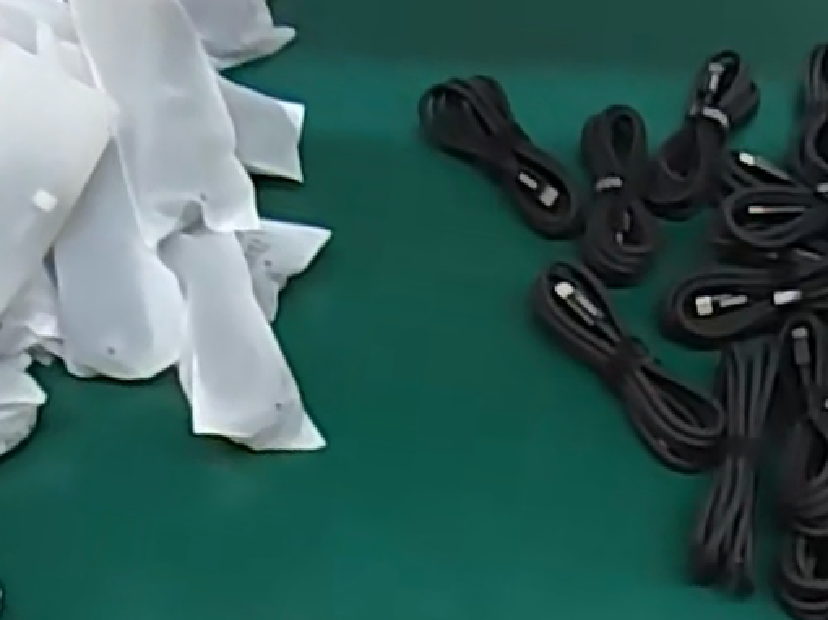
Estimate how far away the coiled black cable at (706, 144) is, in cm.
58.5
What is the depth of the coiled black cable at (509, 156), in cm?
56.3
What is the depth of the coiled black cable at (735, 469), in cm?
46.6
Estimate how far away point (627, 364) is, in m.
0.487
